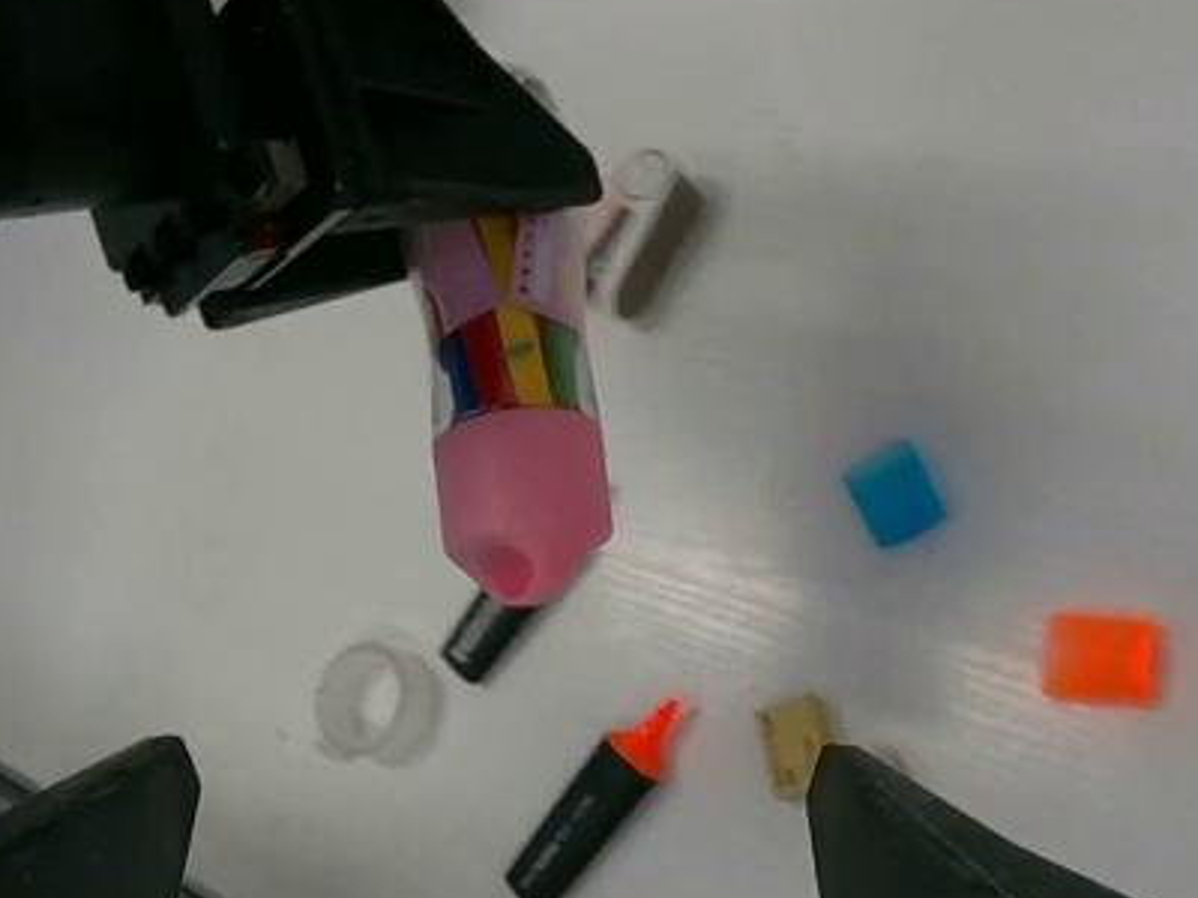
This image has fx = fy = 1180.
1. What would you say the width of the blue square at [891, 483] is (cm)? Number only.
2.4
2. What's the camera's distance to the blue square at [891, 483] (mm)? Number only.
399
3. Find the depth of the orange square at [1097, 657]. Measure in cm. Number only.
35.5
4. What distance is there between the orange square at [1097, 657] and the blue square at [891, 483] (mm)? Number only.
88
